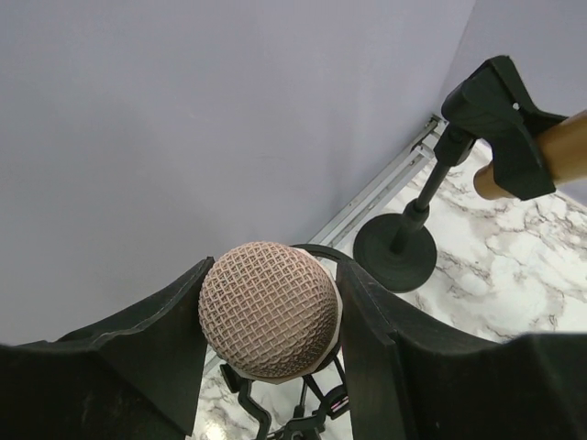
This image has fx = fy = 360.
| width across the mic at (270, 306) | 5 centimeters |
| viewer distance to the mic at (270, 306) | 11 centimeters |
